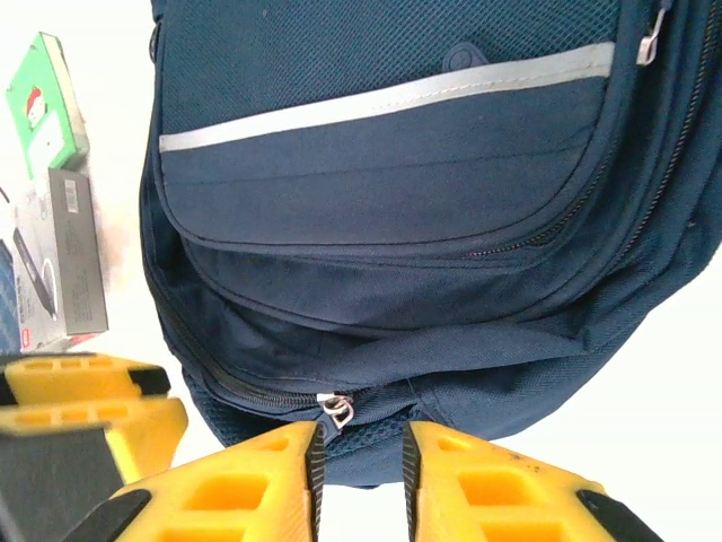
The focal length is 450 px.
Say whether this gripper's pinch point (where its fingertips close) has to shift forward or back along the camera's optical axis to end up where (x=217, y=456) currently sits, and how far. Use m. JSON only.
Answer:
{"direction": "back", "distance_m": 0.020}

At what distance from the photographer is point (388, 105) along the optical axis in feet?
0.541

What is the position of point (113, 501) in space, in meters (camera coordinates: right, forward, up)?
(-0.035, 0.061, -0.031)

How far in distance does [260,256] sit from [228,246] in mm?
19

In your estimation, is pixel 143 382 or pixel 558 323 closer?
pixel 558 323

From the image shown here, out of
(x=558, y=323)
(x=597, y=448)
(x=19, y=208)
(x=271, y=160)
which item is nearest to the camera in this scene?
(x=558, y=323)

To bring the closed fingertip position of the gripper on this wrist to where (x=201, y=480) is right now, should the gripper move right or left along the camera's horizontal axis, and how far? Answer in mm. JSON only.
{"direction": "left", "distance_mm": 25}

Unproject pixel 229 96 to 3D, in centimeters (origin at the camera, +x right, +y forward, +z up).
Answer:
(-6.5, 21.7, 8.8)

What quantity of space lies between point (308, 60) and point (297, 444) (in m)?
0.164

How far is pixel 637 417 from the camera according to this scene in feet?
0.550

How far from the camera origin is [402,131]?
0.163m

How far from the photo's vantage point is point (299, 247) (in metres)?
0.189

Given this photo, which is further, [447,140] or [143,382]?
[143,382]

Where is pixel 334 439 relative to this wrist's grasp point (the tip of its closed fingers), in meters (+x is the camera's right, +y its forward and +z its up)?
(-0.011, 0.081, -0.029)

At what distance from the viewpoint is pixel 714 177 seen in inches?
4.91

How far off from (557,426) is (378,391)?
7.9cm

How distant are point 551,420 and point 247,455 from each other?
0.151 metres

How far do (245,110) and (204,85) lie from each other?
34 mm

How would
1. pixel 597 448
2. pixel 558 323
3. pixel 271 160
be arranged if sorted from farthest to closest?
pixel 271 160 → pixel 597 448 → pixel 558 323

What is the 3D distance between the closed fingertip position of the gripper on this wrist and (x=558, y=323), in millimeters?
83

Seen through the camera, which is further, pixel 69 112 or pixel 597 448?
pixel 69 112

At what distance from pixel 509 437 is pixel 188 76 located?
238 mm

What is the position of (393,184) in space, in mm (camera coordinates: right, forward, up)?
(12, 167, 34)

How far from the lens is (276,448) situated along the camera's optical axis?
78 millimetres

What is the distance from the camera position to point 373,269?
0.185 meters

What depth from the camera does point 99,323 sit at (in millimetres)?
370

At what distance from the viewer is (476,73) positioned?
14.4 centimetres
